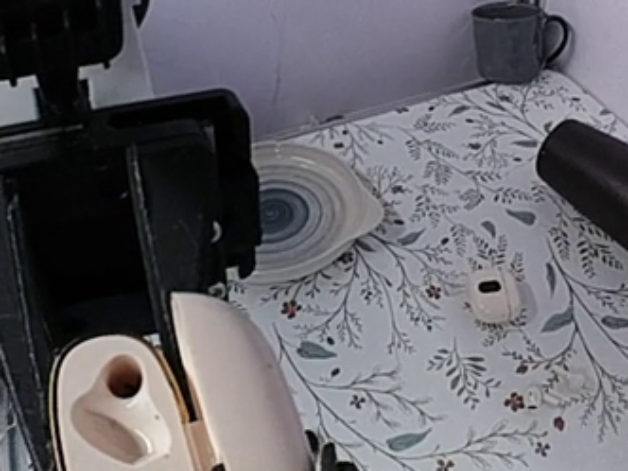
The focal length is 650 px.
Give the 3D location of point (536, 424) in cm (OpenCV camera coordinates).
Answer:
(17.1, 14.8, 46.7)

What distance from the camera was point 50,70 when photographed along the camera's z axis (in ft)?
0.460

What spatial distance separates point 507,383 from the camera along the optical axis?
0.494 metres

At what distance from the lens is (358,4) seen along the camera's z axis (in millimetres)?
729

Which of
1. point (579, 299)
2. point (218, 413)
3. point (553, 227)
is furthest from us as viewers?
point (553, 227)

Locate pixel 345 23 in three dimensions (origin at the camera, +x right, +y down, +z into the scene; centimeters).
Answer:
(3.9, -25.1, 74.0)

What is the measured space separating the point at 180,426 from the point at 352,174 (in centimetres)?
56.1

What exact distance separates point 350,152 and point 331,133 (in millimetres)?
42

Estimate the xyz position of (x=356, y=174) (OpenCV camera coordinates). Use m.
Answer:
(0.045, -0.064, 0.682)

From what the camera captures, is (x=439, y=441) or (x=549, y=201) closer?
(x=439, y=441)

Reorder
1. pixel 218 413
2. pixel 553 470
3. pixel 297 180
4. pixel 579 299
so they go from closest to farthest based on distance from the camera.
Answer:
pixel 218 413 < pixel 553 470 < pixel 579 299 < pixel 297 180

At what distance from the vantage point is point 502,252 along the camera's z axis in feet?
1.940

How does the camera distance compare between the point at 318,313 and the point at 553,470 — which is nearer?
the point at 553,470

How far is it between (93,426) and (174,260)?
48mm

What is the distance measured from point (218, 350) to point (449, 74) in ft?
2.643

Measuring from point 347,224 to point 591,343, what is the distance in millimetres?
250

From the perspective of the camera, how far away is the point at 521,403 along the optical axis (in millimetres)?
480

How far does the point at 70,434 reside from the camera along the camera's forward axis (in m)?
0.102

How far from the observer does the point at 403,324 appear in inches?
21.38

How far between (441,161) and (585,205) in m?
0.169

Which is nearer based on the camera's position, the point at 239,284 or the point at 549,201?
the point at 239,284

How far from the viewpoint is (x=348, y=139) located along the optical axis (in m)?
0.726

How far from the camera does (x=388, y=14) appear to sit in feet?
2.461
